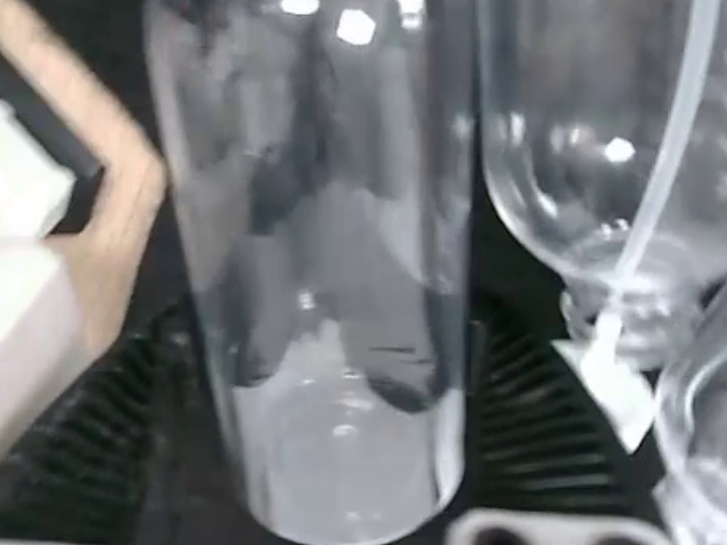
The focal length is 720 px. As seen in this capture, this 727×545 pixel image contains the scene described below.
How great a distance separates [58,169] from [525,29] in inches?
3.48

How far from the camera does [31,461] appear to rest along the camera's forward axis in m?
0.089

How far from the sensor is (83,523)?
0.276 ft

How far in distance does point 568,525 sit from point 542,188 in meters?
0.066

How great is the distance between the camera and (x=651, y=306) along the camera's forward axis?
142 mm

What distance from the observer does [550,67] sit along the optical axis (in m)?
0.122

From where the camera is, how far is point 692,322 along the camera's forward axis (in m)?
0.137

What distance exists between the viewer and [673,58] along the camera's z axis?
0.120 metres

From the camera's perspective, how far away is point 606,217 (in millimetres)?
136

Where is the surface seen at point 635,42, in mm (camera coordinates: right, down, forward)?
(44, -37, 119)

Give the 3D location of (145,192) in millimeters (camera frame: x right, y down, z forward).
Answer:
(-43, -16, 139)

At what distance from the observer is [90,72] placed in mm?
126

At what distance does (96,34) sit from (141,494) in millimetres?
79

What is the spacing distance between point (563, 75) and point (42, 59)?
0.301 ft

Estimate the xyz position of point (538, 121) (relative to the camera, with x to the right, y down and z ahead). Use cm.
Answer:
(3.0, -2.6, 12.7)

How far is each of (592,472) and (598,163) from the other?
0.059 meters

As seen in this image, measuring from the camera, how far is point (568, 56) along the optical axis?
121 millimetres

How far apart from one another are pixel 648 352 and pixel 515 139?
0.164 ft

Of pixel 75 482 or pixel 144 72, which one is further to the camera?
pixel 144 72

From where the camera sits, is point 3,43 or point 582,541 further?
point 3,43

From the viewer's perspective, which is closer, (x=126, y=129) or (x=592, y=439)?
(x=592, y=439)
